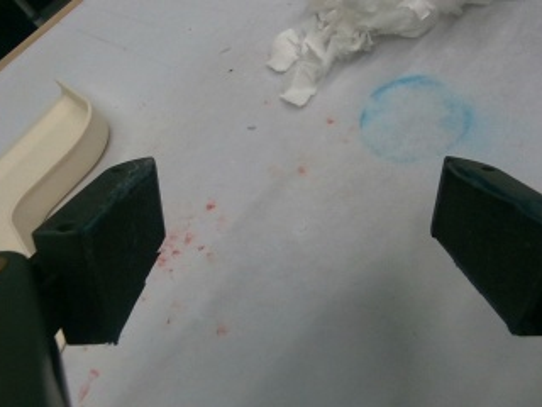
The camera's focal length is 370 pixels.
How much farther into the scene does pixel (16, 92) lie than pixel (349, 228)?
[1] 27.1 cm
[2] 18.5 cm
[2] 18.5 cm
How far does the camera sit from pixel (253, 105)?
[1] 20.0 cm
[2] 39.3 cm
[1] 20.0 cm
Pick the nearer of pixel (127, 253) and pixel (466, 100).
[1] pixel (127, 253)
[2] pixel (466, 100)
[1] pixel (127, 253)
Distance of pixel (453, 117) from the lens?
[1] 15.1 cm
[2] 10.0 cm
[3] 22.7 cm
[1] 15.1 cm
